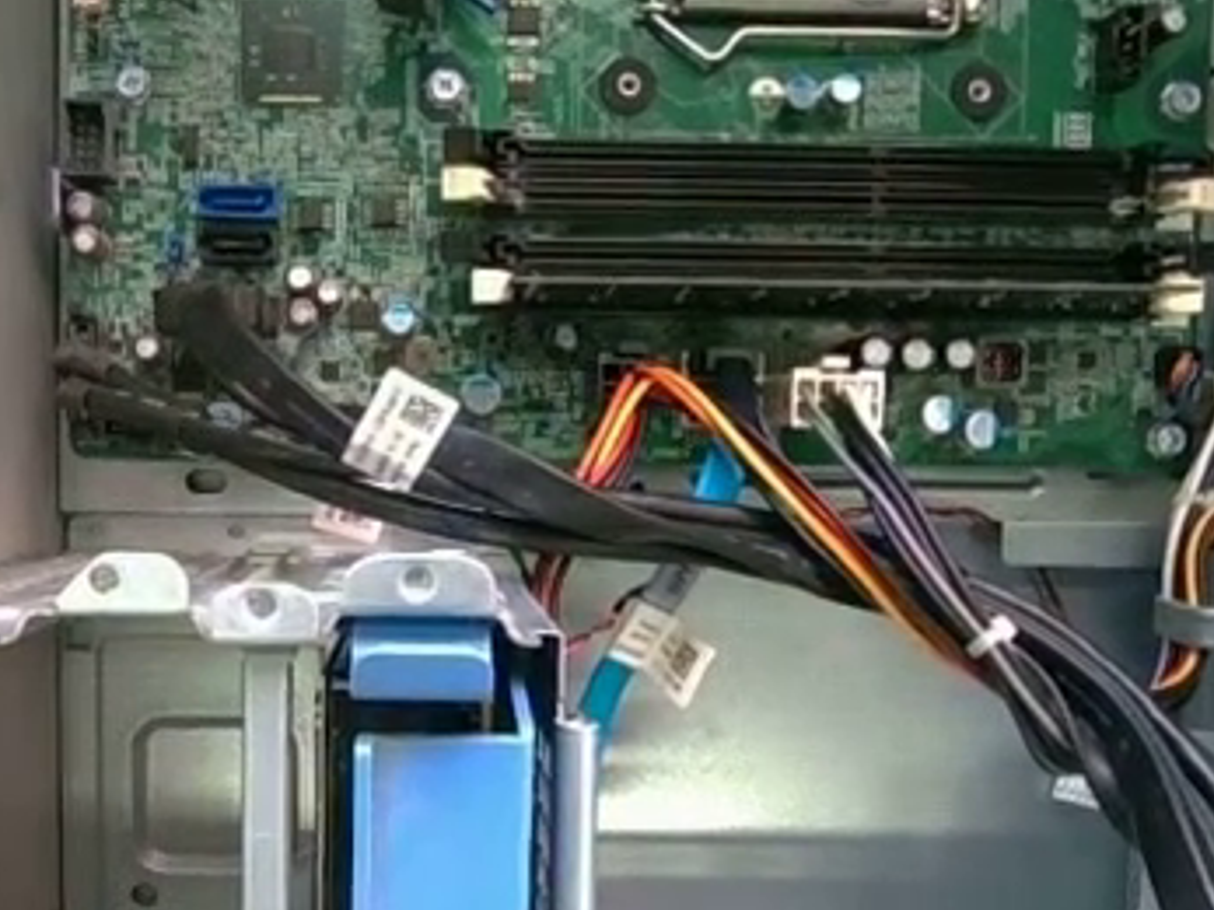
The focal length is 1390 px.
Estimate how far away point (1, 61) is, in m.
0.25
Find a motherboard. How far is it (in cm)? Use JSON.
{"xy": [537, 50], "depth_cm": 29.2}
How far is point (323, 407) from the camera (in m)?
0.23
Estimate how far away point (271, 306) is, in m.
0.28
